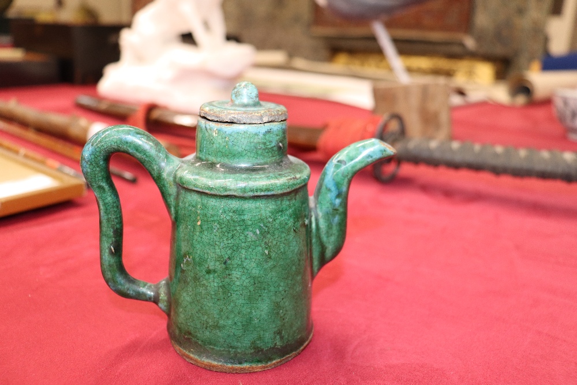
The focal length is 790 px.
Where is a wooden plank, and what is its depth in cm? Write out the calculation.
Position in the image: (417, 106)
Opposite edges: (373, 88), (450, 120)
Size in pixels = √((450 − 373)² + (120 − 88)²) = 83 px
Actual size ≈ 11.3 cm
Distance from the camera = focal length × actual size ÷ size in pixels = 790 × 11.3 ÷ 83 = 107.6 cm
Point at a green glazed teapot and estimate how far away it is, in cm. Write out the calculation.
Position in the image: (231, 230)
Opposite edges: (215, 103), (250, 370)
Size in pixels = √((250 − 215)² + (370 − 103)²) = 269 px
Actual size ≈ 16.2 cm
Distance from the camera = focal length × actual size ÷ size in pixels = 790 × 16.2 ÷ 269 = 47.6 cm
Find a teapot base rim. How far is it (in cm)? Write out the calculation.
Position in the image: (238, 367)
Opposite edges: (183, 358), (304, 348)
Size in pixels = √((304 − 183)² + (358 − 348)²) = 121 px
Actual size ≈ 7.4 cm
Distance from the camera = focal length × actual size ÷ size in pixels = 790 × 7.4 ÷ 121 = 48.3 cm
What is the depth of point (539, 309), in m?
0.576
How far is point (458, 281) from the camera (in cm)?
61.8
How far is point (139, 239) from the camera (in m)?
0.672
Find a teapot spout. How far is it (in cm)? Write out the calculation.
Position in the image: (338, 197)
Opposite edges: (313, 273), (366, 139)
Size in pixels = √((366 − 313)² + (273 − 139)²) = 144 px
Actual size ≈ 9.1 cm
Distance from the camera = focal length × actual size ÷ size in pixels = 790 × 9.1 ÷ 144 = 49.9 cm
